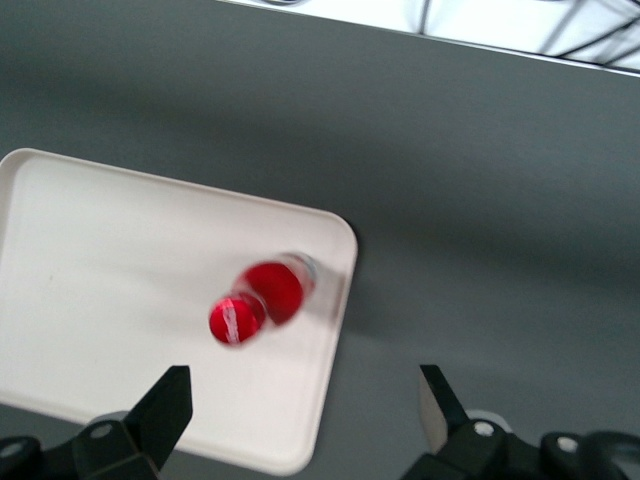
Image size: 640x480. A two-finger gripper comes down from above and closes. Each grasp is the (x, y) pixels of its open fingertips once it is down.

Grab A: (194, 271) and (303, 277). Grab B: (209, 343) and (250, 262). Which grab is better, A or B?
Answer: B

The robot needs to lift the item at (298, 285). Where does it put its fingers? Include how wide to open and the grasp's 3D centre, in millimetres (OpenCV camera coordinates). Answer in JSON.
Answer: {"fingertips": [[234, 269], [285, 329]], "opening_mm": 53, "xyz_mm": [-44, 40, 261]}

